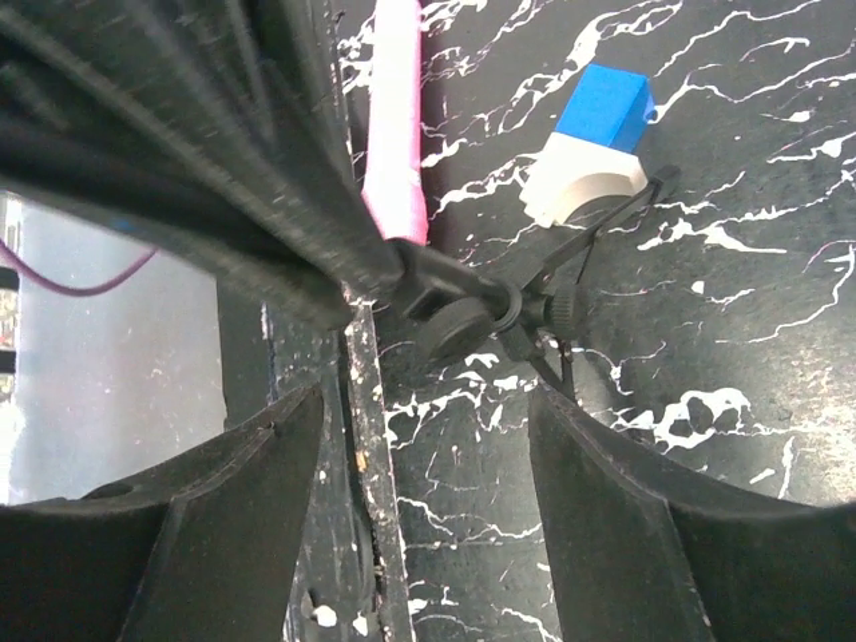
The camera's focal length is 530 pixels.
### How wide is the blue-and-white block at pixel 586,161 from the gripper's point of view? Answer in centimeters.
Approximately 5.3 centimeters

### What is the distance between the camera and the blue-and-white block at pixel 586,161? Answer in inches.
Approximately 10.3 inches

